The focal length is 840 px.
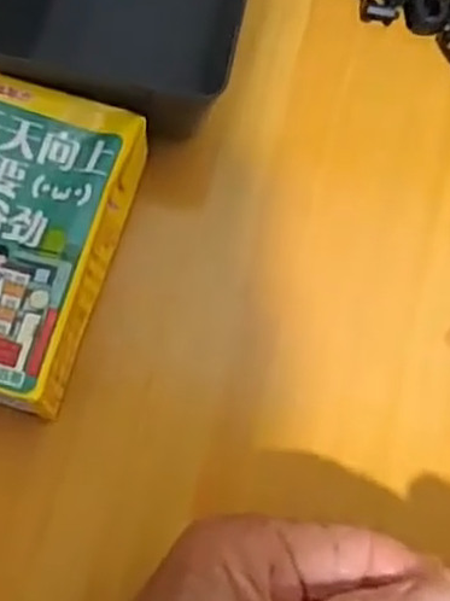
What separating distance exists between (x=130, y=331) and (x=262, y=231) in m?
0.06

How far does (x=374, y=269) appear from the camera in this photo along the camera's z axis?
32.7cm

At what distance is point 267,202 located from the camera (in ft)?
1.09

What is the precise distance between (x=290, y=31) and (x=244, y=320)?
12.7 centimetres

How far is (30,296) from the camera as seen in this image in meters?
0.27

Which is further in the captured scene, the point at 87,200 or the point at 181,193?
the point at 181,193

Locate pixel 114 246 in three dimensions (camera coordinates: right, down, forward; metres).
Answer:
(-0.042, -0.020, 0.314)

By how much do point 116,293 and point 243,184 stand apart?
0.07m

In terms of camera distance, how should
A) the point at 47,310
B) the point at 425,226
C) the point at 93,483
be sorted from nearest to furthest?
the point at 47,310 → the point at 93,483 → the point at 425,226

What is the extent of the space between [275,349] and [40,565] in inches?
4.37

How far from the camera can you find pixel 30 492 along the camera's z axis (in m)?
0.30

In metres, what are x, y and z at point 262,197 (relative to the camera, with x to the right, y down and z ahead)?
(0.015, -0.041, 0.332)

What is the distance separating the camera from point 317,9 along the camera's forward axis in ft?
1.16

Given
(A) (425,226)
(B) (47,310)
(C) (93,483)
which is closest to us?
(B) (47,310)

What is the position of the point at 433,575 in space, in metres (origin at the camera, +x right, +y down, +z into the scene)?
(0.059, 0.077, 0.250)

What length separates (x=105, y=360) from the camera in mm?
309

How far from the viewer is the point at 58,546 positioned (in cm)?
29.4

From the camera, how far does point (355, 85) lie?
0.35 meters

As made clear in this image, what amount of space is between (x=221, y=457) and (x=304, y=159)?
0.399 feet

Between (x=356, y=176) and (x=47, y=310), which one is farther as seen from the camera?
(x=356, y=176)

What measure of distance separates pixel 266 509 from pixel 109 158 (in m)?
0.13

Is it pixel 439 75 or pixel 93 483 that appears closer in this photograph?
pixel 93 483

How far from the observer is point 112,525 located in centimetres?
29.7
